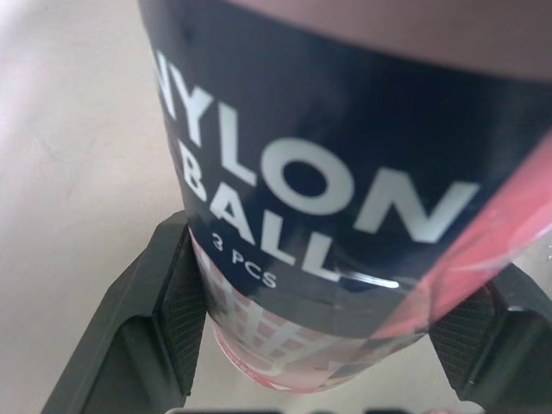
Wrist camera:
**Now determine: the point at x=216, y=303 or the point at x=76, y=172, which is farther from the camera? Tell me briefly.**
Farther: the point at x=76, y=172

**does the point at x=323, y=365 sit closer to the lens than the point at x=31, y=247 does
Answer yes or no.**
Yes.

**The point at x=320, y=371 vs the point at x=449, y=47, which is nearer the lens? Answer in a sentence.**
The closer one is the point at x=449, y=47.

**I want to know how far the point at x=228, y=360 is from the camera. Answer in a sentence.**
The depth is 8.7 centimetres.

**how far is the point at x=76, y=172 from the point at x=449, y=47 in real life
Tell me briefly.**
Looks like 12.7 centimetres.

